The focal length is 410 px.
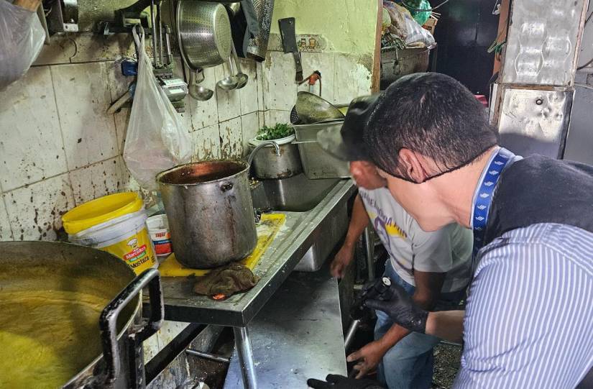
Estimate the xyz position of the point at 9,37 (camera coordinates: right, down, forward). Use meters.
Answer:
(-0.73, -0.40, 1.05)

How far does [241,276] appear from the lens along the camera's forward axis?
4.82ft

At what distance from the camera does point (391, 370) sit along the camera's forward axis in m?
2.21

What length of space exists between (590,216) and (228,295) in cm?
106

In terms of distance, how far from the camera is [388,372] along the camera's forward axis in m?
2.23

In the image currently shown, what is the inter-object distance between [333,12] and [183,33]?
4.36ft

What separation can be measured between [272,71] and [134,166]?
1688 mm

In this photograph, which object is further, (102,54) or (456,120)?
(102,54)

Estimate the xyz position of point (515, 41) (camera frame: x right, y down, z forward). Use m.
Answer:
(1.33, -0.93, 2.50)

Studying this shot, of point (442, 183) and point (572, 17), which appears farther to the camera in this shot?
point (572, 17)

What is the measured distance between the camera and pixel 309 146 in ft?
9.18

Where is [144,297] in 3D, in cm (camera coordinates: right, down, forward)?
(-53, 36, 145)

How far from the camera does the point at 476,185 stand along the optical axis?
1.04 metres

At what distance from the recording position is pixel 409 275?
210 centimetres

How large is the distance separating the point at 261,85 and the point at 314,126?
78 centimetres

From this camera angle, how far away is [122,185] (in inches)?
79.4

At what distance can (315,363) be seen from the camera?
6.50ft

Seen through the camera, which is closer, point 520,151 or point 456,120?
point 456,120

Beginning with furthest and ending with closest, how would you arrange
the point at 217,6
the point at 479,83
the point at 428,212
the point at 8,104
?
the point at 479,83 → the point at 217,6 → the point at 8,104 → the point at 428,212

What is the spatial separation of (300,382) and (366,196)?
0.95 metres

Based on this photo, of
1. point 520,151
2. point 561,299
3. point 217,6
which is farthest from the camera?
point 520,151

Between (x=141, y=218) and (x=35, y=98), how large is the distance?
593mm

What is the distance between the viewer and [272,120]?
3.36 metres
